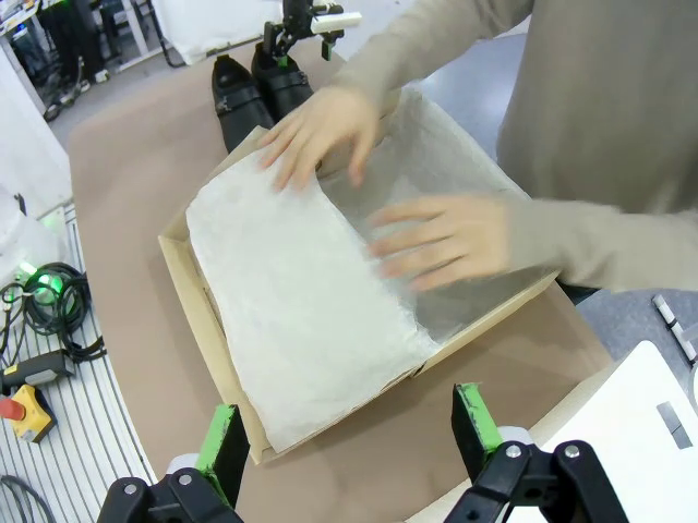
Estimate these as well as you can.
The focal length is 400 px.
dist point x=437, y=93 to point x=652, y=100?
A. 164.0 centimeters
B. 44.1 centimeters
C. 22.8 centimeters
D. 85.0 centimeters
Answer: A
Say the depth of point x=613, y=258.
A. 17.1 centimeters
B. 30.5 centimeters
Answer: B
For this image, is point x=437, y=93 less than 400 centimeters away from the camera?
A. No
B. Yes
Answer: B
